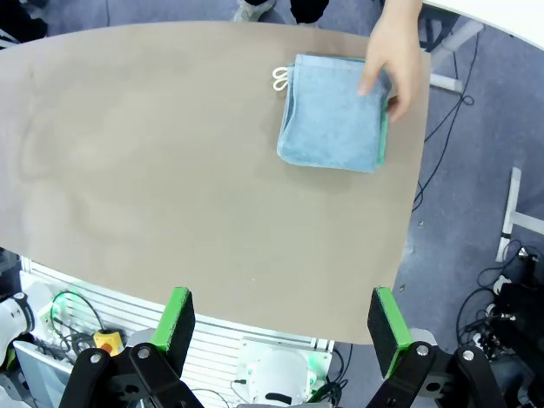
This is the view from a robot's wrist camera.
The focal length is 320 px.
| the spot at pixel <63, 125> observed depth | 613 millimeters |
| the spot at pixel <301, 238> observed depth | 580 millimeters |
| the spot at pixel <231, 118> observed depth | 568 millimeters |
| the spot at pixel <280, 189> observed depth | 573 millimeters |
